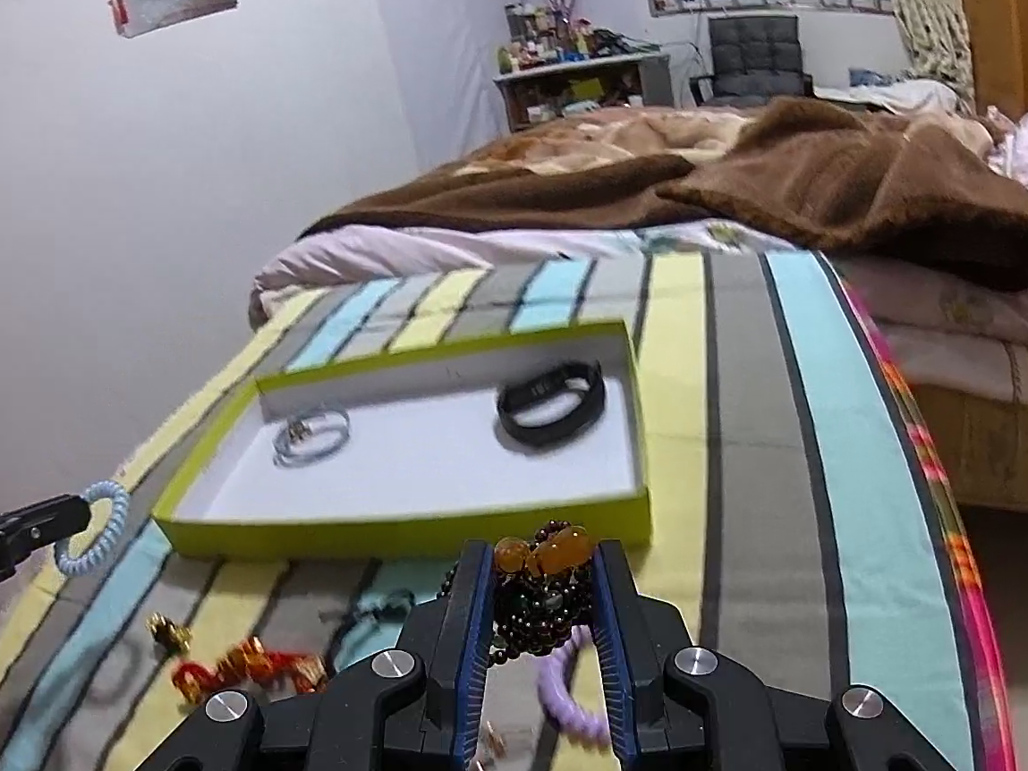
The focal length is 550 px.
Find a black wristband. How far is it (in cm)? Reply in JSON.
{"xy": [519, 394], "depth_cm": 32.2}
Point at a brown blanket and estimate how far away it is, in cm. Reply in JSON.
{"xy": [821, 176], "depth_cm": 58.1}
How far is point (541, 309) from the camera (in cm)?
43.4
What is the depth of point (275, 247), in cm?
145.3
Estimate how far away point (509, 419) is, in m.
0.299
